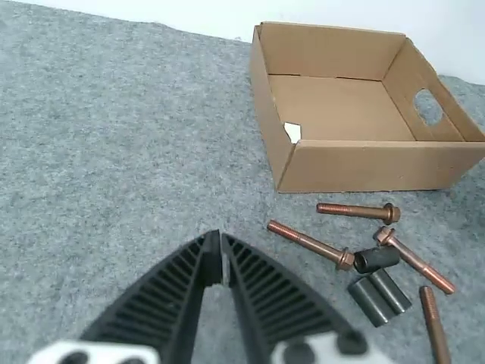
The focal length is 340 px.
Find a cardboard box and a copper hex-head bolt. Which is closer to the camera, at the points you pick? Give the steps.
Cardboard box: at (342, 125), depth ≈ 39.2 cm
Copper hex-head bolt: at (389, 214), depth ≈ 31.1 cm
Depths: 31.1 < 39.2
Answer: copper hex-head bolt
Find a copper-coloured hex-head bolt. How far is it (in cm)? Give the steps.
Pixel: (342, 258)
Opposite edges: (273, 220), (352, 264)
Span in pixels = √((352 − 273)² + (264 − 220)²) = 90 px
Physical span ≈ 7.2 cm
Distance from the camera = focal length × physical span / span in pixels = 340 × 7.2 / 90 = 27.2 cm
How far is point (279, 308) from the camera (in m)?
0.090
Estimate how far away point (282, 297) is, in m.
0.094
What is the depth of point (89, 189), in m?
0.288
